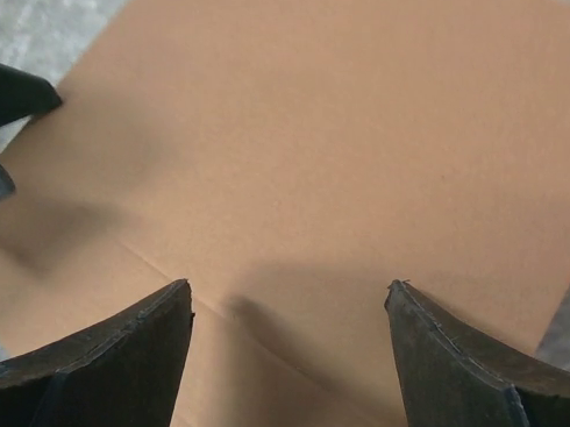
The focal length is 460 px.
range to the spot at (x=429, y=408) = 10 cm.
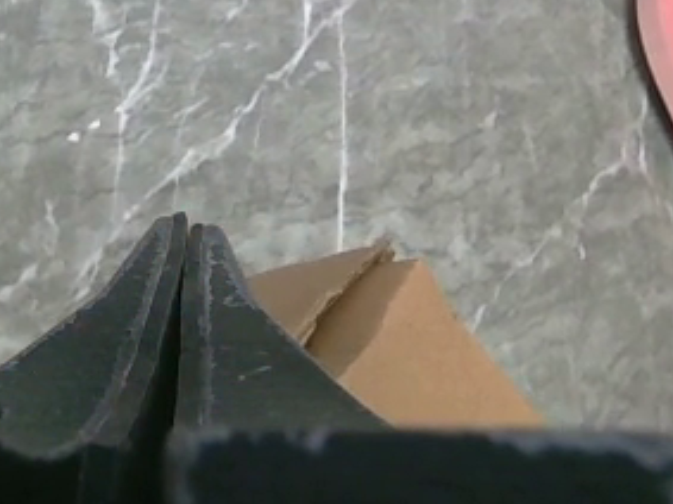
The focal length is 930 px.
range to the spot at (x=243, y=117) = 39 cm.
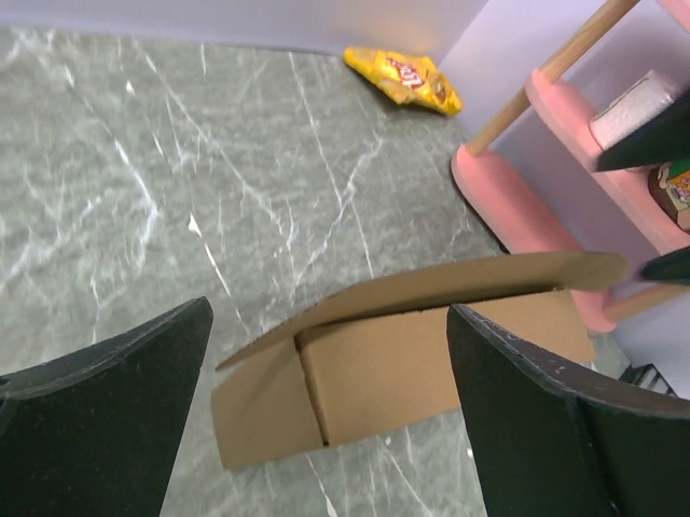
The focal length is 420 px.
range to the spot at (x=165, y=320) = 12 cm.
